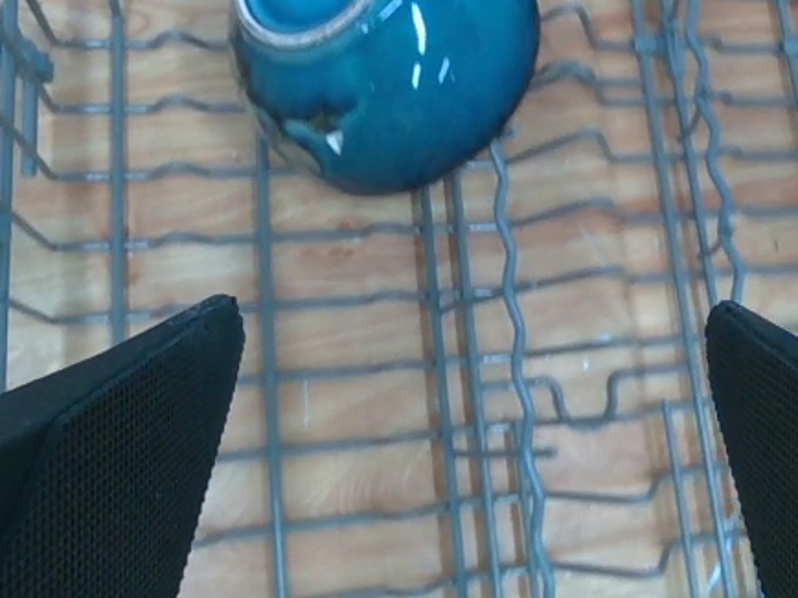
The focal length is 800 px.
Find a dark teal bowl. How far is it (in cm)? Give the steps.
Pixel: (387, 13)
Edges: (232, 38), (537, 38)
Apparent size = 537 - 232 = 305 px
True size ≈ 10.8 cm
Distance = focal length · true size / apparent size = 800 · 10.8 / 305 = 28.3 cm
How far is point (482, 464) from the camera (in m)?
0.331
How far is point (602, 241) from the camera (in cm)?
37.0
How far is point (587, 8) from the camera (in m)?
0.396
